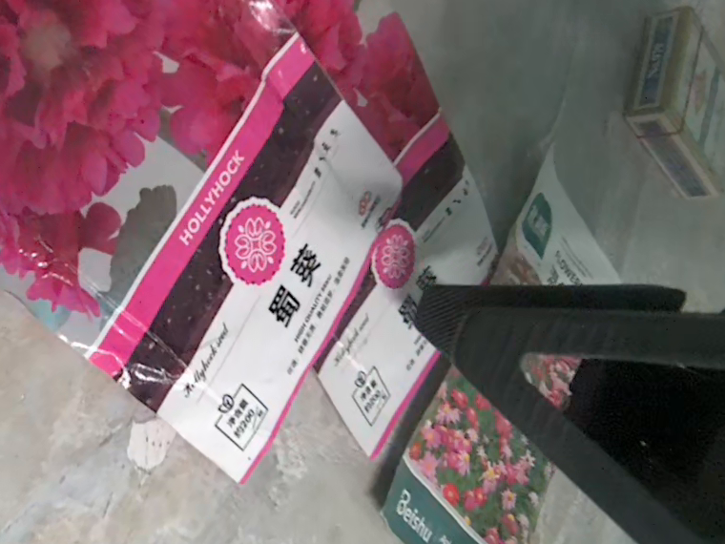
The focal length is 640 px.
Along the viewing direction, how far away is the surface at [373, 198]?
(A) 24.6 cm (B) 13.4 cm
A
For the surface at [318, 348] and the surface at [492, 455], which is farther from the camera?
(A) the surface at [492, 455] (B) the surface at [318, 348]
A
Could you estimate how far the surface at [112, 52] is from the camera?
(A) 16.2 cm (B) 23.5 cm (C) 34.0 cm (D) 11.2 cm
A
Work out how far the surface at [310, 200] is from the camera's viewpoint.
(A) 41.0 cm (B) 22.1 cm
B
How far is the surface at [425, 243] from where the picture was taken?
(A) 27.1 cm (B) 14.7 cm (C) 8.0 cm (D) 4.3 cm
A
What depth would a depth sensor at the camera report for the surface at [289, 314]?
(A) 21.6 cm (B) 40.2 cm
A
